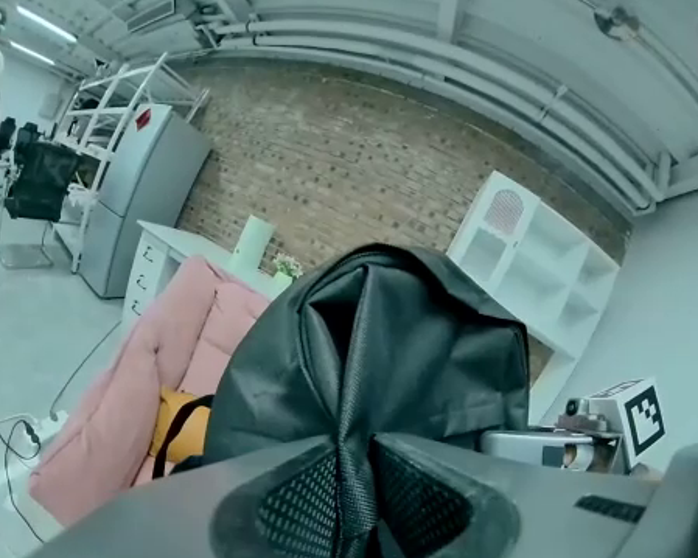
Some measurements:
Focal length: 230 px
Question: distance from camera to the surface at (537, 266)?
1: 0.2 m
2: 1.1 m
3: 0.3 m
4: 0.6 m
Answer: 2: 1.1 m

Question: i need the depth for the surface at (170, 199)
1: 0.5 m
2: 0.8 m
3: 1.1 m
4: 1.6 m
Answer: 4: 1.6 m

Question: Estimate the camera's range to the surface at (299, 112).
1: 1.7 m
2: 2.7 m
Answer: 1: 1.7 m

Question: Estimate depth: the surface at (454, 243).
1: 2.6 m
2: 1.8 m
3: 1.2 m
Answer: 3: 1.2 m

